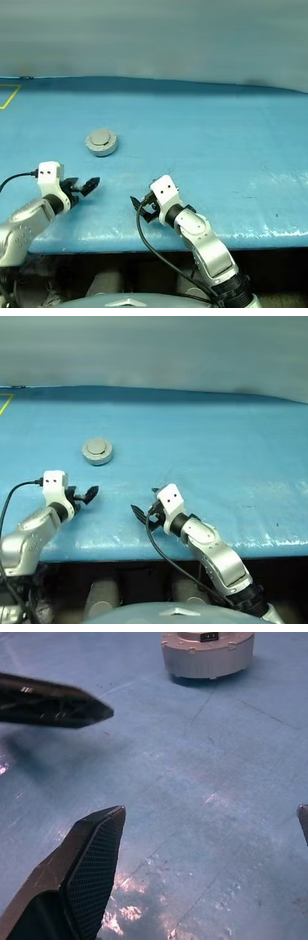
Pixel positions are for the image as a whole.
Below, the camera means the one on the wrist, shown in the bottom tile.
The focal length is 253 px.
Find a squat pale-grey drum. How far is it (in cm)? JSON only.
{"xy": [207, 652], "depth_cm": 22.8}
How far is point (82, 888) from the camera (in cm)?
6.5
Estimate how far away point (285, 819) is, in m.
0.141
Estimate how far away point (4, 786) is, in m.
0.191
